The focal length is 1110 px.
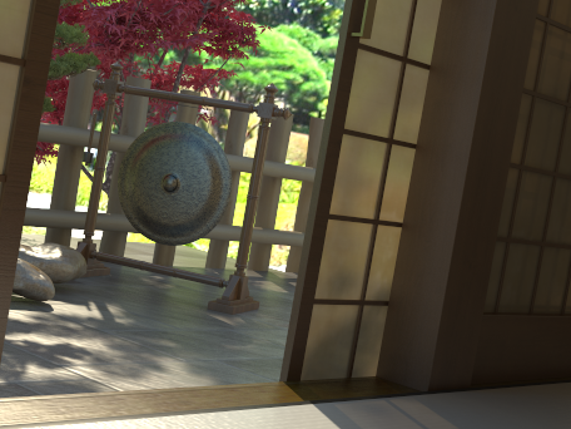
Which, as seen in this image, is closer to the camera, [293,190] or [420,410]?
[420,410]

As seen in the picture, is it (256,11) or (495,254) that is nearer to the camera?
(495,254)

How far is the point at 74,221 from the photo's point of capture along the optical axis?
5.73 meters

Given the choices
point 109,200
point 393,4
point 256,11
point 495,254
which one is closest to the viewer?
point 393,4

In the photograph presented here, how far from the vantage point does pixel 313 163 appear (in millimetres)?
7420

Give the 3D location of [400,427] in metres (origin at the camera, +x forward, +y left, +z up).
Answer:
(2.84, -0.28, -0.53)

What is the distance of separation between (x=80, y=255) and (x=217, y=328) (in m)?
0.74

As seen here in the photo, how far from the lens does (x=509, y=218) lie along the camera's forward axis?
385cm

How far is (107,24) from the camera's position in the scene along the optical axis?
253 inches

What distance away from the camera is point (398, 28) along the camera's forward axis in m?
3.37

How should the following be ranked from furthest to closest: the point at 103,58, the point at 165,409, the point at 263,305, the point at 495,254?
the point at 103,58
the point at 263,305
the point at 495,254
the point at 165,409

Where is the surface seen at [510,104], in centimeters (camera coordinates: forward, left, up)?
(354, -70, 34)

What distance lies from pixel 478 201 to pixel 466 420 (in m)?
0.73

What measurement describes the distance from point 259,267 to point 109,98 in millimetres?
2125

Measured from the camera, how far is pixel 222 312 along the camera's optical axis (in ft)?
16.4

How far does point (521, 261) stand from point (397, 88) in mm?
911

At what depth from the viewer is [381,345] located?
140 inches

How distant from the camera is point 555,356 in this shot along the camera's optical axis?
13.7 ft

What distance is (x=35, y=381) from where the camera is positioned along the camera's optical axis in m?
3.04

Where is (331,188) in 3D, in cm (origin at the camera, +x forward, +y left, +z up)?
(322, -13, 7)

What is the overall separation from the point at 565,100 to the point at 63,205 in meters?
2.82

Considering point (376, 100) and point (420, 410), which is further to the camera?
point (376, 100)

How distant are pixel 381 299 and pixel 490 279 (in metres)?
0.48
